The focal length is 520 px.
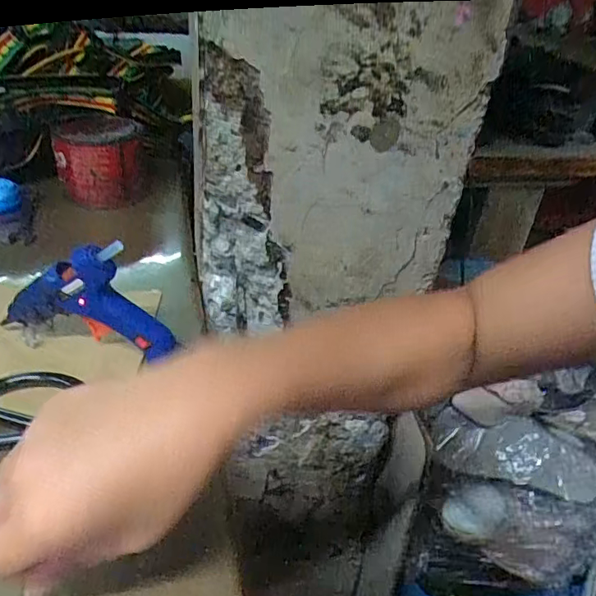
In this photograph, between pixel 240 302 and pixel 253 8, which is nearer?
pixel 253 8

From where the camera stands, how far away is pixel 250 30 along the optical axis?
0.34 meters

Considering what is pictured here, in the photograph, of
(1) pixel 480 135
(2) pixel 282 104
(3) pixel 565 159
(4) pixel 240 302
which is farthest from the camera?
(4) pixel 240 302

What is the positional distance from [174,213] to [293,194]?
311 mm

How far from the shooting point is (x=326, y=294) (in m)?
0.45

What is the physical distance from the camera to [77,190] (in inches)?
25.45

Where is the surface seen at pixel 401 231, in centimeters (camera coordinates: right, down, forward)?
(8.4, -5.4, 42.6)

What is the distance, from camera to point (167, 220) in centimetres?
65.9

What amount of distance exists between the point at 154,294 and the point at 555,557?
58.6cm

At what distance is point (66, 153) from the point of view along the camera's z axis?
0.63 m

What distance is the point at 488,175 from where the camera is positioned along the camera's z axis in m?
0.41

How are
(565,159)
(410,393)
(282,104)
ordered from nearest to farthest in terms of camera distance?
1. (410,393)
2. (282,104)
3. (565,159)

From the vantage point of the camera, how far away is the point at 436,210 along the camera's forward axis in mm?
423

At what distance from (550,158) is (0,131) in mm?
612

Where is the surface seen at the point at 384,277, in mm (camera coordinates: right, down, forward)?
(75, -18, 452)

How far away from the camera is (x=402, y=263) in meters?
0.45

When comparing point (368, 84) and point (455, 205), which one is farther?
point (455, 205)

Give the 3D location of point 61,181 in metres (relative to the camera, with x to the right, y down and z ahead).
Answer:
(-0.296, -0.145, 0.651)

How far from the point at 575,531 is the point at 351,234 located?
50.9 cm

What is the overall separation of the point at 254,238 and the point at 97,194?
0.32m

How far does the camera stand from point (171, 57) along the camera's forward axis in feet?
3.46

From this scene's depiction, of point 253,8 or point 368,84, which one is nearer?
point 253,8

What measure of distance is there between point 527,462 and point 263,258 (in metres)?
0.45
